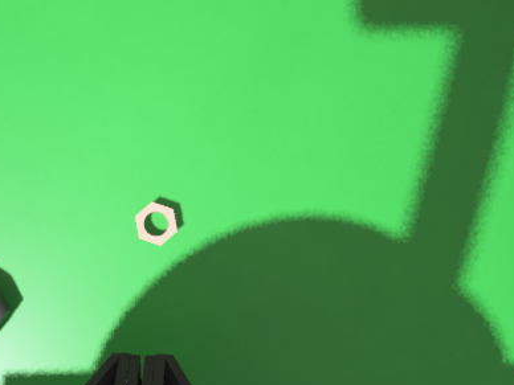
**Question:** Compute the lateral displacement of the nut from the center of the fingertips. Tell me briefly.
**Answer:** About 0.3 centimeters to the right, I think.

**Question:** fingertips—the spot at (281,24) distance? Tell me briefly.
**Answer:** Roughly 9.7 centimeters.

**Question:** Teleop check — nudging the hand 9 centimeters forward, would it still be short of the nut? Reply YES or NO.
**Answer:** NO.

